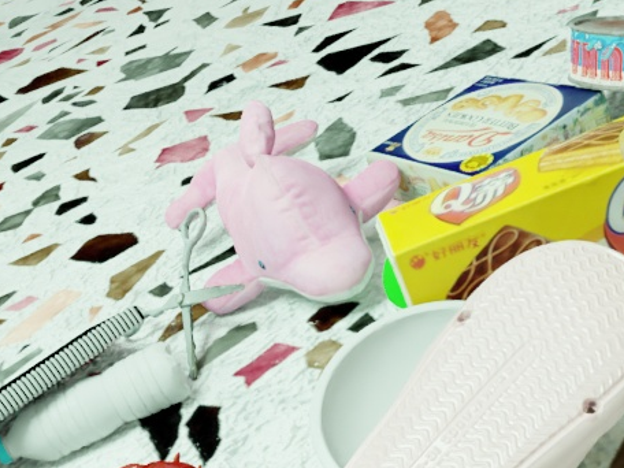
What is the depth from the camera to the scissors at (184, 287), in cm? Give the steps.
Opposite edges: (204, 209), (189, 377)
True size parallel to the image plane ≈ 12.7 cm
Apparent size = √((204 - 189)² + (377 - 209)²) = 169 px
Focal length ≈ 1260 px
Distance = focal length · true size / apparent size = 1260 · 12.7 / 169 = 94.7 cm
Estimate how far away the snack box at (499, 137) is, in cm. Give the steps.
Opposite edges: (400, 171), (600, 92)
True size parallel to the image plane ≈ 17.3 cm
Apparent size = √((600 - 400)² + (171 - 92)²) = 215 px
Distance = focal length · true size / apparent size = 1260 · 17.3 / 215 = 101.4 cm
